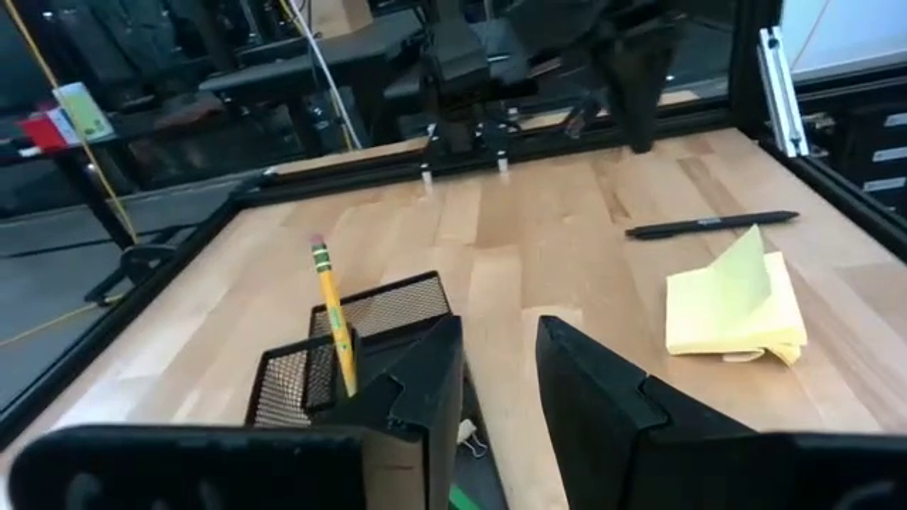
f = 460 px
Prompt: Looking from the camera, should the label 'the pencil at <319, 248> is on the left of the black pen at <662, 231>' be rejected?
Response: no

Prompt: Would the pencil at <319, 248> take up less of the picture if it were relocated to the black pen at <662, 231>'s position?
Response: yes

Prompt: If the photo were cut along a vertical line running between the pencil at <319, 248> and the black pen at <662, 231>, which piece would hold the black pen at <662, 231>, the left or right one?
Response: right

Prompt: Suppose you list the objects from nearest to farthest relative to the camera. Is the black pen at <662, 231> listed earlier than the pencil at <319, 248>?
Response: no

